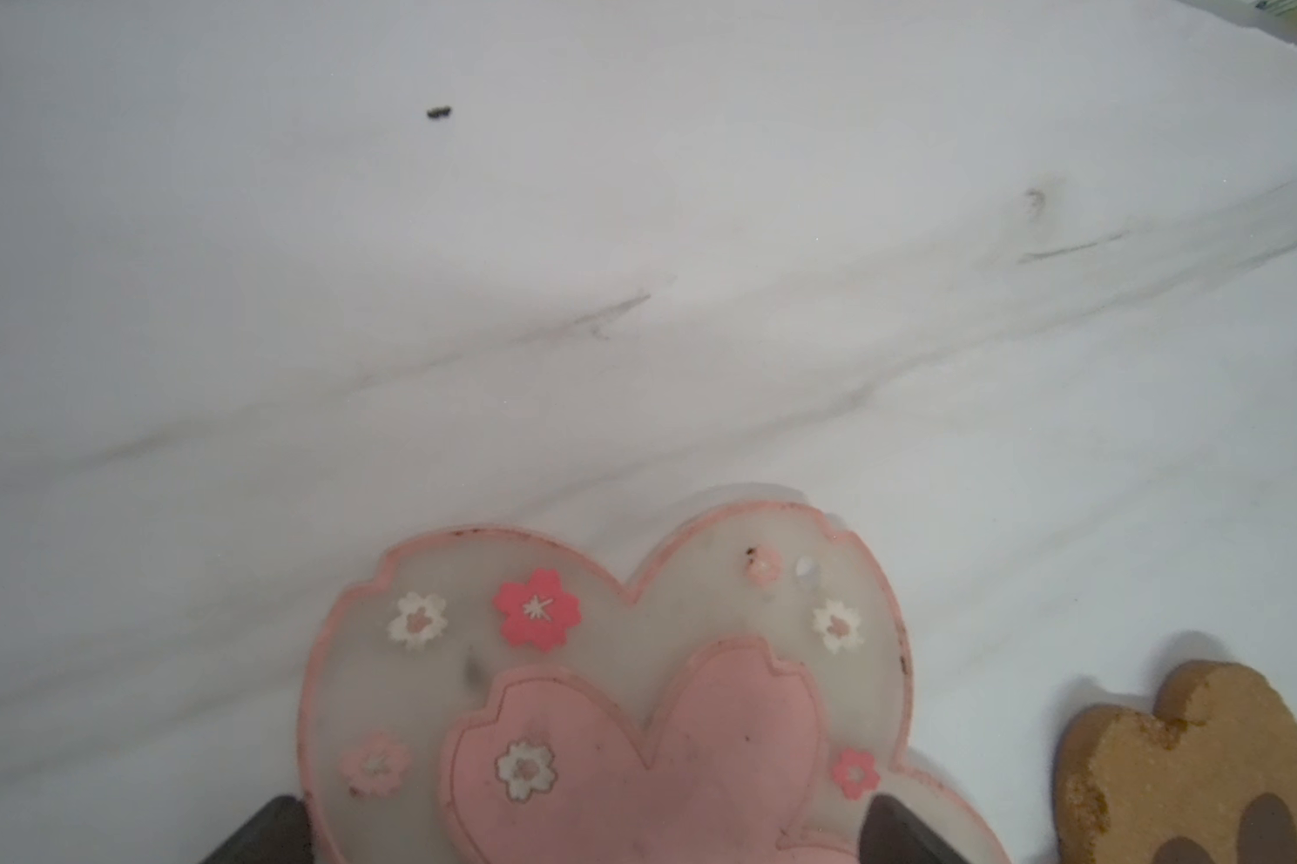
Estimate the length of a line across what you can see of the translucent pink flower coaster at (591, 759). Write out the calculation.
Actual size ≈ 11.9 cm
Edges: (300, 769), (912, 769)
Size in the image = 912 - 300 = 612 px
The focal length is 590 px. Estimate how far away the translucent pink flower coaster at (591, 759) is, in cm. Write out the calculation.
Distance = focal length · actual size / size in the image = 590 · 11.9 / 612 = 11.5 cm
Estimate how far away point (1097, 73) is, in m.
0.17
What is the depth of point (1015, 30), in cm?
16.4
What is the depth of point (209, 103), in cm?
11.0
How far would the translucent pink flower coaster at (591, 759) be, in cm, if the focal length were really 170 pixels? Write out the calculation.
Distance = focal length · actual size / size in the image = 170 · 11.9 / 612 = 3.3 cm
